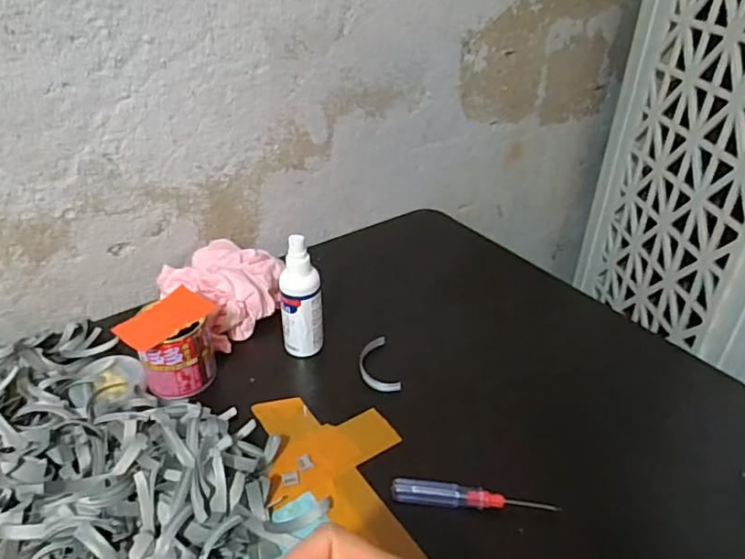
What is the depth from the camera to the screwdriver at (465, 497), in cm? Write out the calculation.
Opposite edges: (390, 489), (560, 508)
Real span parallel to the image plane ~ 12.8 cm
Span in pixels = sqrt((560 - 390)**2 + (508 - 489)**2) = 171 px
Focal length ~ 540 px
Distance from the camera = focal length * real span / span in pixels = 540 * 12.8 / 171 = 40.4 cm
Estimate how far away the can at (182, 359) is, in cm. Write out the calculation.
Opposite edges: (146, 384), (213, 348)
Real span parallel to the image plane ~ 7.0 cm
Span in pixels = sqrt((213 - 146)**2 + (384 - 348)**2) = 76 px
Distance from the camera = focal length * real span / span in pixels = 540 * 7.0 / 76 = 49.7 cm
